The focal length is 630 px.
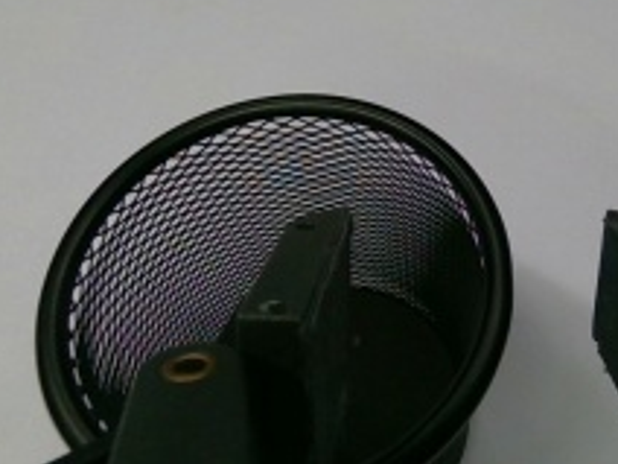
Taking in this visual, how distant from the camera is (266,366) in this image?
74mm

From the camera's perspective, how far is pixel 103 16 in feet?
1.05

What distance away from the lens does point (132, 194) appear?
0.14 meters

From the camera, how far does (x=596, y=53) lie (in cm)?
26.5

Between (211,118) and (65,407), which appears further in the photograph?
(211,118)

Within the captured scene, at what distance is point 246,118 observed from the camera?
0.15m

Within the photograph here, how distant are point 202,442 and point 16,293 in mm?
210

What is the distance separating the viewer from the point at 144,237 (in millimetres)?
153

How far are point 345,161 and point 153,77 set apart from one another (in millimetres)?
168

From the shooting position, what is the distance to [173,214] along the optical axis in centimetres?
15.7

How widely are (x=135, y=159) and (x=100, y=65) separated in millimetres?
181

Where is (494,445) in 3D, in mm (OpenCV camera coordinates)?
(58, 67, 192)

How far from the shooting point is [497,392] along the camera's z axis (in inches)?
7.87

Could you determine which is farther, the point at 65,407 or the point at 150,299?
the point at 150,299

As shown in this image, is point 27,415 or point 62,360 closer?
point 62,360

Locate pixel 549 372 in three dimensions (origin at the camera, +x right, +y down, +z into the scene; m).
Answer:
(0.079, 0.046, 0.200)

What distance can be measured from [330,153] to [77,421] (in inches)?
3.14
